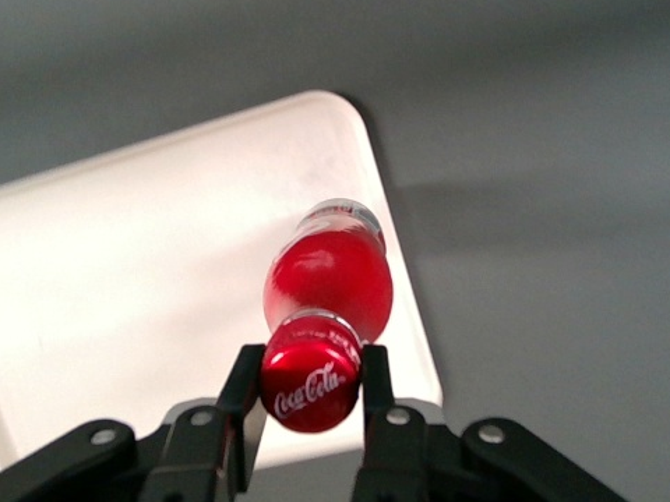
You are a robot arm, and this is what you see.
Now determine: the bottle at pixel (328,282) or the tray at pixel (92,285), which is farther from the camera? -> It's the tray.
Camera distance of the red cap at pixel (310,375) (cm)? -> I'd say 13.2 centimeters.
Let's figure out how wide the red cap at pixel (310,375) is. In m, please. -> The red cap at pixel (310,375): about 0.024 meters.
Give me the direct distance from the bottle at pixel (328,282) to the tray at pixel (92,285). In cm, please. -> About 30.2 centimeters.
